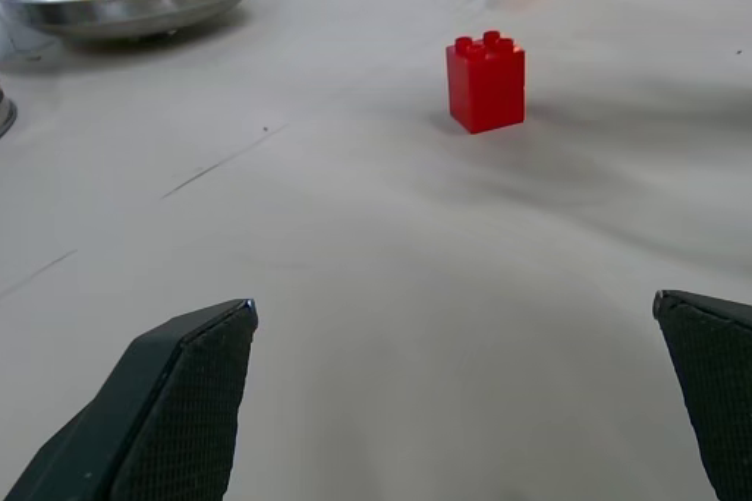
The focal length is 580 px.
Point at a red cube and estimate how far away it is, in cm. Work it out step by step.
Pixel: (485, 79)
Edge pixels: (483, 32), (490, 131)
Size in the image = sqrt((490 - 483)**2 + (131 - 32)**2) = 99 px
True size ~ 4.7 cm
Distance = focal length * true size / size in the image = 580 * 4.7 / 99 = 27.5 cm
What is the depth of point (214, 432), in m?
0.081
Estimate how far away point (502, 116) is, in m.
0.285
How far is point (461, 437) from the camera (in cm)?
14.9
